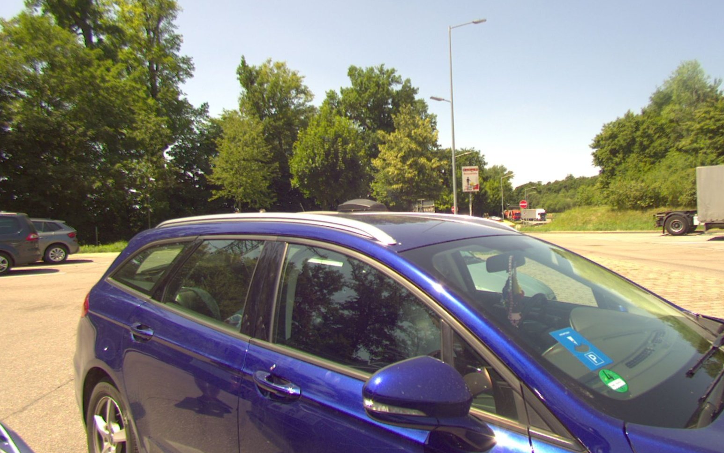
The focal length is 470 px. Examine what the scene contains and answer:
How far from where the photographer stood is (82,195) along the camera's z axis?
2721 centimetres

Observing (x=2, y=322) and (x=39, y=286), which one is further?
(x=39, y=286)

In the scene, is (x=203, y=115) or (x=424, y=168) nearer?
(x=424, y=168)

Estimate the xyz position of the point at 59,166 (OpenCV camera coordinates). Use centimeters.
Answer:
(-1832, -355, 2920)

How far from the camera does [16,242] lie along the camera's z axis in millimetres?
13417

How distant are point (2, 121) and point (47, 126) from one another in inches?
237

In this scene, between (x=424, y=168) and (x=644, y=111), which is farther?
(x=644, y=111)

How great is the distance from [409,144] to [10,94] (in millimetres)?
22957

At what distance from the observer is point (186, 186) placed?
39.3m

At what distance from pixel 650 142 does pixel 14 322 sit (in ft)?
165

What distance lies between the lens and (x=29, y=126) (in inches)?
913

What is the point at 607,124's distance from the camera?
160 ft

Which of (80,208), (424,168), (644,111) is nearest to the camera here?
(424,168)

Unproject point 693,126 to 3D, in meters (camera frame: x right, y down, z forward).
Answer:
(27.69, -8.06, 37.58)

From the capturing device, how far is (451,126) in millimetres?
26826

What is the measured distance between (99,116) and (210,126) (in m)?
19.9

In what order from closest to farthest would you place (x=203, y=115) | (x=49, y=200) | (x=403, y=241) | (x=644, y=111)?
(x=403, y=241), (x=49, y=200), (x=203, y=115), (x=644, y=111)

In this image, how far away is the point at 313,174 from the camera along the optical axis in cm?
3471

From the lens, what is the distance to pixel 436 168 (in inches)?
969

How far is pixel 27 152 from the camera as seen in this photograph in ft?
81.3

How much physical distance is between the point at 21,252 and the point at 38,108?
753 inches

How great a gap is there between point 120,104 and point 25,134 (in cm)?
521

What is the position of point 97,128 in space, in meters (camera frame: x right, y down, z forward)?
(-16.86, -6.11, 30.51)
